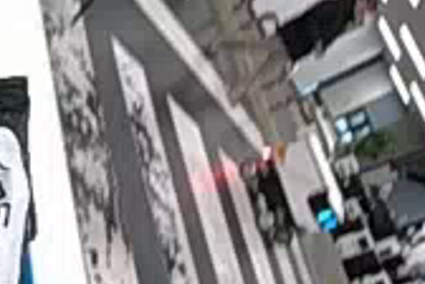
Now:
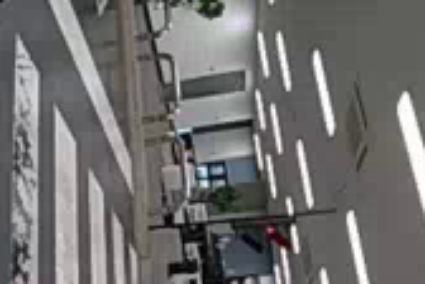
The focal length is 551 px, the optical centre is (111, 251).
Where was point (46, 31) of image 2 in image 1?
[139, 28]
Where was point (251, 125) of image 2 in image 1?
[383, 58]
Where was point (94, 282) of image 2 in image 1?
[254, 263]
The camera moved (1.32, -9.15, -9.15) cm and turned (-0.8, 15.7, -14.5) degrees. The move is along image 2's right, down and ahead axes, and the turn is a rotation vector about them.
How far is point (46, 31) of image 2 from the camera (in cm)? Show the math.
Same point in image 1: (139, 28)
Lens distortion: small
With the camera's turn undone = (139, 28) rotated by (0.8, -15.7, 14.5) degrees = (45, 12)
Parallax in y = 12 - 31 = -19 px
Pixels from centre = 12 - 251 = -239 px
Depth = (focal length * move down - pixels from centre * move ahead) / parallax = (551 * (-9.15) - (-239) * (-9.15)) / (-19) = (-5041.65 - 2186.85) / (-19) = -7228.5 / (-19) = 380.4 cm
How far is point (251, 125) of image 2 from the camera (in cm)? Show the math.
Same point in image 1: (383, 58)
Lens distortion: small
With the camera's turn undone = (383, 58) rotated by (0.8, -15.7, 14.5) degrees = (251, 118)
Parallax in y = 118 - 125 = -7 px, too small to triangulate
Depth ~ 619.3 cm
